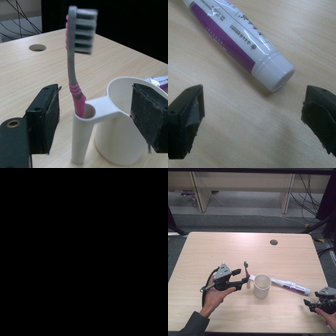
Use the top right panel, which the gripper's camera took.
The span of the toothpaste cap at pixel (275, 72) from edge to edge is 2.6 cm.
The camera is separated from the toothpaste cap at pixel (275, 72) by 11.6 cm.
